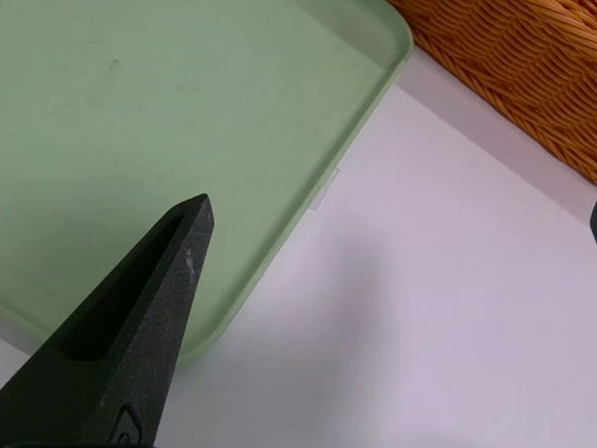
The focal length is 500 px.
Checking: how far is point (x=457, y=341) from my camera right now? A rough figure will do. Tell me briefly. Measured from the camera, point (x=457, y=341) is 9 in away.
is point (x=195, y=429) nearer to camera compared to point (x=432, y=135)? yes
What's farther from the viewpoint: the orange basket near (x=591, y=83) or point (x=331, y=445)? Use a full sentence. Looking at the orange basket near (x=591, y=83) and point (x=331, y=445), the one further back is the orange basket near (x=591, y=83).
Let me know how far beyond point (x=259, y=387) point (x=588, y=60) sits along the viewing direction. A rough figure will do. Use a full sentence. The difference in camera distance, point (x=588, y=60) minus point (x=259, y=387), is 2 in.
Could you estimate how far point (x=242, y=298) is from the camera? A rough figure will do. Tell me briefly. Point (x=242, y=298) lies at roughly 8 in from the camera.
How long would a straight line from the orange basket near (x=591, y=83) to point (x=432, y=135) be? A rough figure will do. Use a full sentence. The segment joining the orange basket near (x=591, y=83) and point (x=432, y=135) has a length of 4 in.
